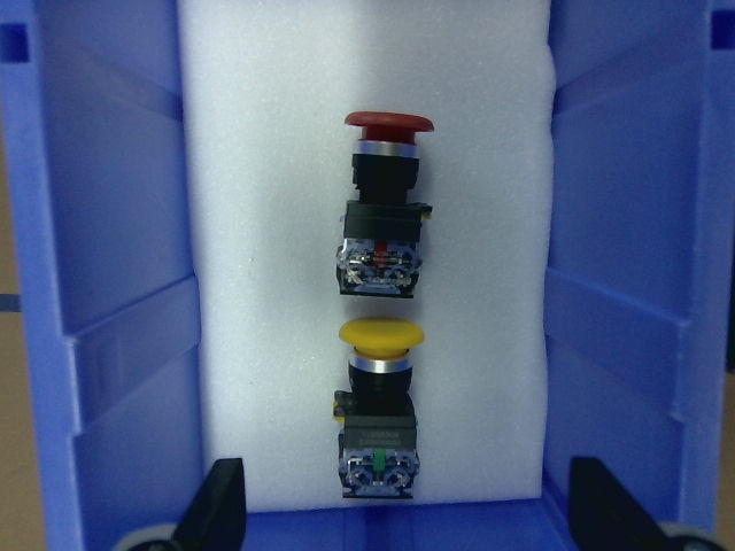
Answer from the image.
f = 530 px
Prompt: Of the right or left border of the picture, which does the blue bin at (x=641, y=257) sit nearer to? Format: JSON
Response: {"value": "right"}

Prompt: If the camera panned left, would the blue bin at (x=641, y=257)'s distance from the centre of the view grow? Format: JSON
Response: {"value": "yes"}

